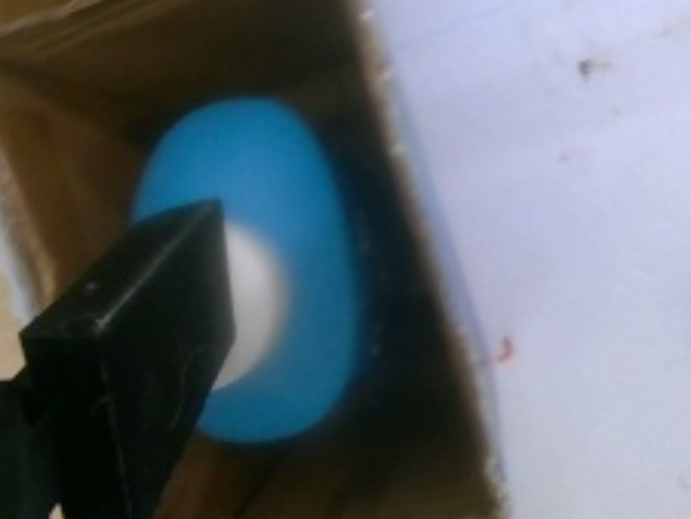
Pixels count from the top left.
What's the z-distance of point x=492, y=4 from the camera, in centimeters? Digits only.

29.6

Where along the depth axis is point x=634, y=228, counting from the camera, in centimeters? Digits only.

29.2

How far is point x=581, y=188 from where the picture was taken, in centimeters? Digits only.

29.5

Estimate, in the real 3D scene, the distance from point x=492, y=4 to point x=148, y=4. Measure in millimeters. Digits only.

183

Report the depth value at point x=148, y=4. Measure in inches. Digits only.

6.6

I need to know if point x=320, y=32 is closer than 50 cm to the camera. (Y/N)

Y

